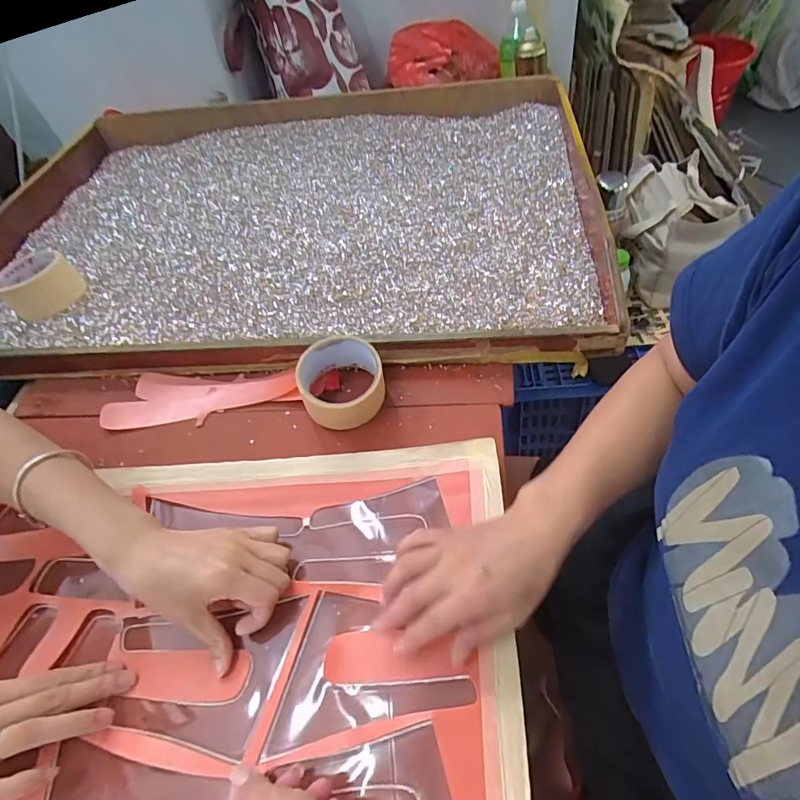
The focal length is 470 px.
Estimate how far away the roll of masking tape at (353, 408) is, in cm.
49.8
